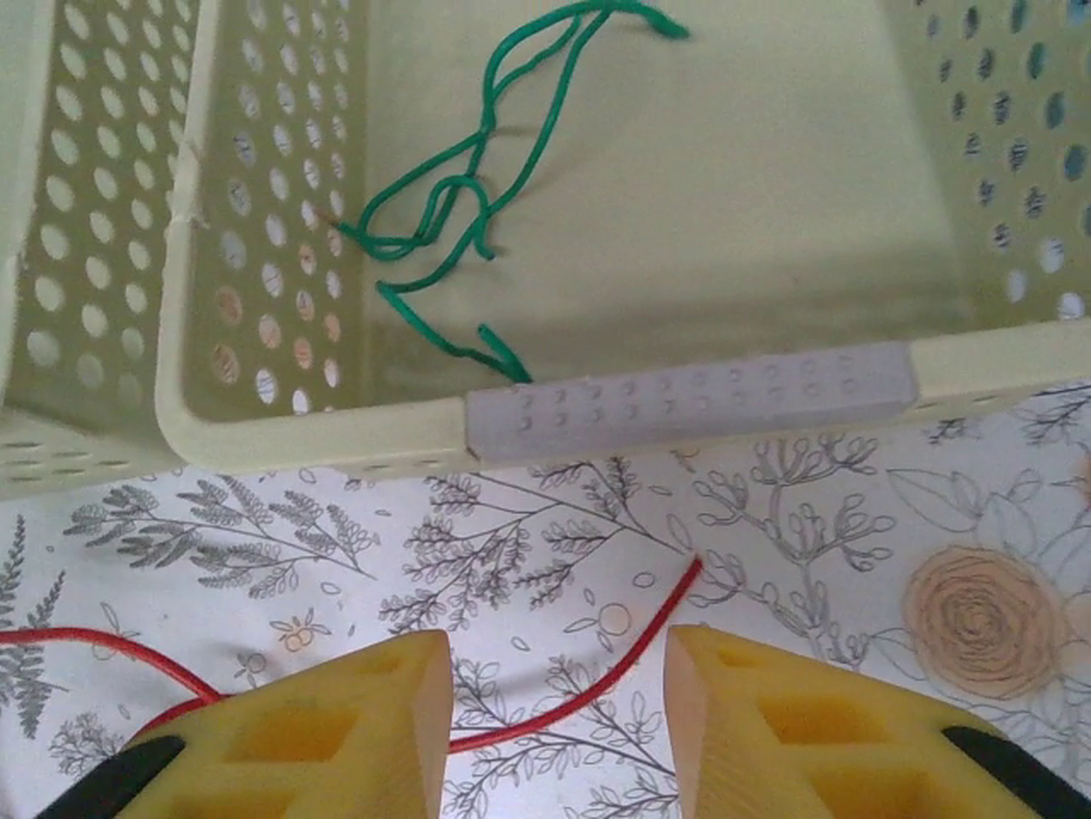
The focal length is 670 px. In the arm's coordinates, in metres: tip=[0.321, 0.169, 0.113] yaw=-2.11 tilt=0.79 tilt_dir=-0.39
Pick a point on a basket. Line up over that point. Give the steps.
Basket: at (92, 72)
Spot straight below the gripper: (610, 654)
Offset right in the image: about -0.133 m
Offset up in the image: about 0.156 m
Image right, in the arm's axes = (cos(yaw), sin(yaw)) = (cos(-2.11), sin(-2.11)) = (-0.513, -0.858)
Image up, in the arm's axes = (-sin(yaw), cos(yaw)) = (0.858, -0.513)
Move = offset right * image right + offset up * image up = -0.133 * (-0.513, -0.858) + 0.156 * (0.858, -0.513) = (0.202, 0.034) m
New position = tip + move = (0.321, 0.169) + (0.202, 0.034) = (0.523, 0.203) m
Length of the move = sqrt(0.202^2 + 0.034^2) = 0.205 m
Already lined up (within 0.02 m)? 0.205 >= 0.02, so no
